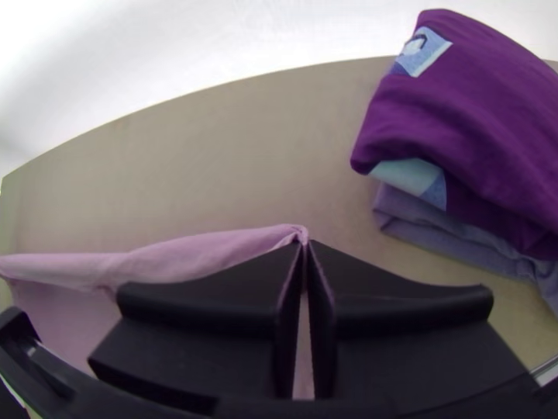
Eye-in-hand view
Depth of pixel (492,95) from the viewer? Use cm.
Answer:
It's roughly 11.6 centimetres from the lens.
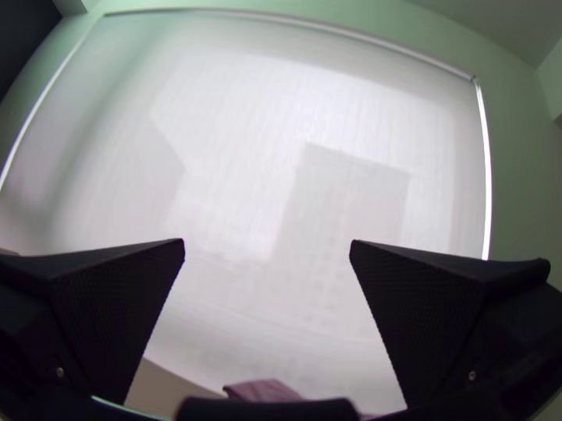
Depth of pixel (339,33) from the viewer? Use cm.
Answer:
It's roughly 84.6 centimetres from the lens.
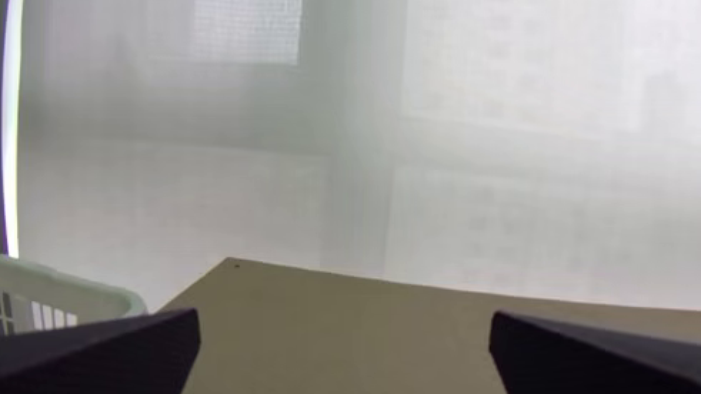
Depth of pixel (39,311) from the viewer? Use cm.
Answer:
It's roughly 49.4 centimetres from the lens.
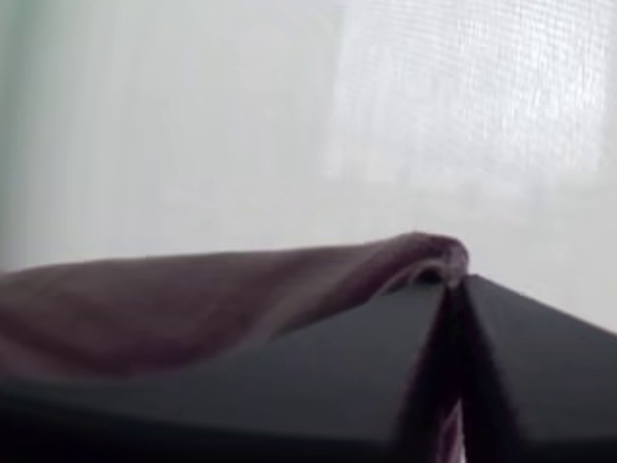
Depth of pixel (345,329) from the viewer? Use cm.
Answer:
It's roughly 7.6 centimetres from the lens.
